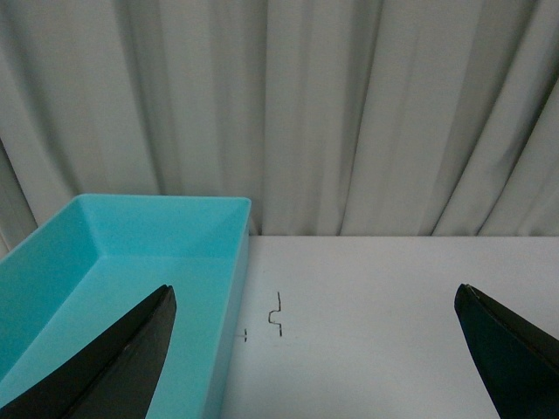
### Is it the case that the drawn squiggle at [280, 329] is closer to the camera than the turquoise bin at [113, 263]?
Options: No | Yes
Yes

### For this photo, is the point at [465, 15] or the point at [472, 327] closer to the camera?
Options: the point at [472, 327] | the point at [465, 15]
the point at [472, 327]

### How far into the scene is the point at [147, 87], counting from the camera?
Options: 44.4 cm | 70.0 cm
44.4 cm

